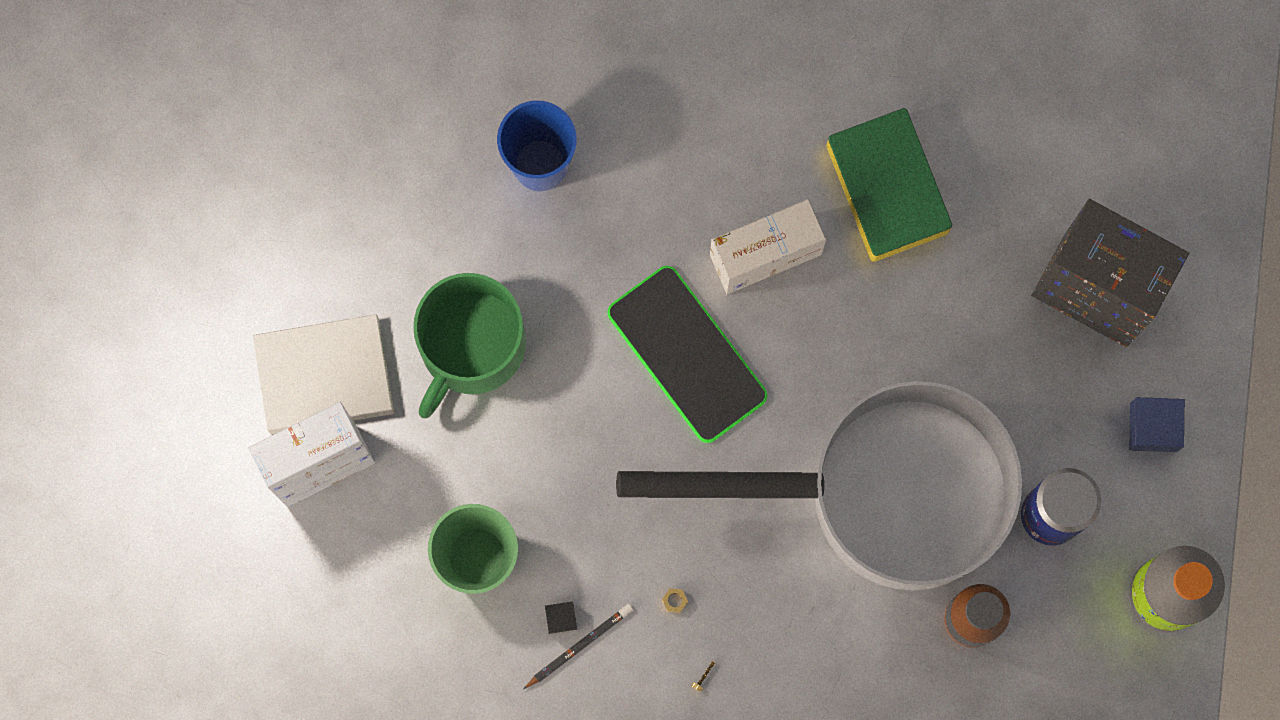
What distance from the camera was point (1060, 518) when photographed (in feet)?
9.77

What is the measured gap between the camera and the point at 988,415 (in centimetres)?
303.5

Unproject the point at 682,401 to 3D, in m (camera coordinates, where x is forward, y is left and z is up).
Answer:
(3.118, -0.036, -0.036)

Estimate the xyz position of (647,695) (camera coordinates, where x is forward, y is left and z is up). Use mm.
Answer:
(3092, -6, -285)

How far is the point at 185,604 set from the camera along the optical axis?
3102 millimetres

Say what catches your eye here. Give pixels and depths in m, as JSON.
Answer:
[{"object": "phone", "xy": [687, 354], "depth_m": 3.123}]

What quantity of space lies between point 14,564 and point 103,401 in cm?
15.8

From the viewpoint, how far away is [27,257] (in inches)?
123.74

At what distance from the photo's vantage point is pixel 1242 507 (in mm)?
4047

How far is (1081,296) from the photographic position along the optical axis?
3.03 m

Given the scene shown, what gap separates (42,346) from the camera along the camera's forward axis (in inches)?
123.32

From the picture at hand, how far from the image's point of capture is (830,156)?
3151 mm

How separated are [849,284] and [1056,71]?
0.26 meters

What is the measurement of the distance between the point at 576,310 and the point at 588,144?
5.75 inches

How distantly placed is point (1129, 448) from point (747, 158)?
41.3 cm
